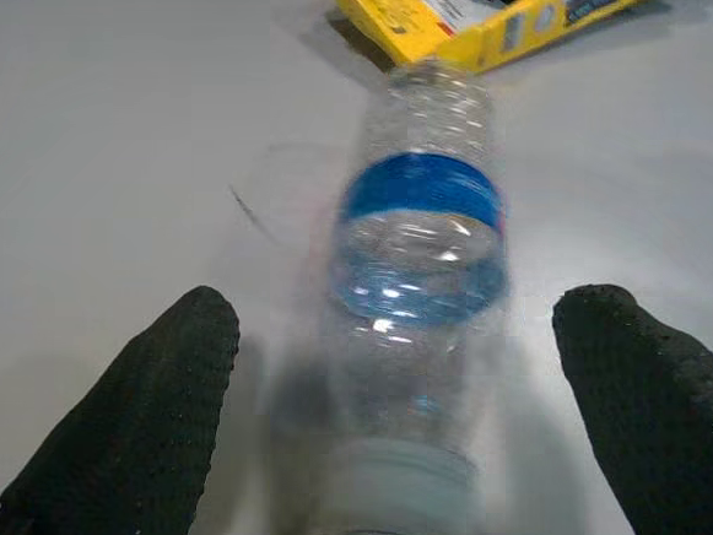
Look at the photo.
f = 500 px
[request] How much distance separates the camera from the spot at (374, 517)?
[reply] About 92 mm.
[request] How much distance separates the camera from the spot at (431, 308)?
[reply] About 118 mm.
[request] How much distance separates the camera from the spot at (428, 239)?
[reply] About 121 mm.
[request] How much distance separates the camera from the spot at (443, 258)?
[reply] About 120 mm.
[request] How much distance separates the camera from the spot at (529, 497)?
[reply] About 121 mm.
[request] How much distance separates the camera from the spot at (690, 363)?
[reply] About 69 mm.
